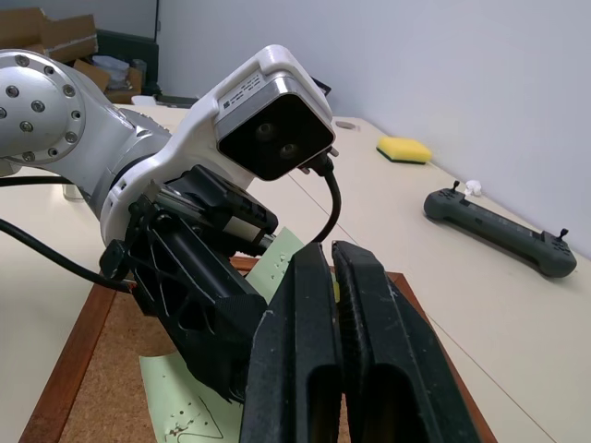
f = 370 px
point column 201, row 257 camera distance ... 0.119 metres
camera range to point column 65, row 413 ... 0.199 metres
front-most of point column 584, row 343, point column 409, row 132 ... Point column 584, row 343
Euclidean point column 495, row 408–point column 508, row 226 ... 0.297 metres
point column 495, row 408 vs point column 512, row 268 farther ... Point column 512, row 268
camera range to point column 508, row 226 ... 0.499 metres
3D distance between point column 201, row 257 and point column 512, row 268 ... 0.486 metres
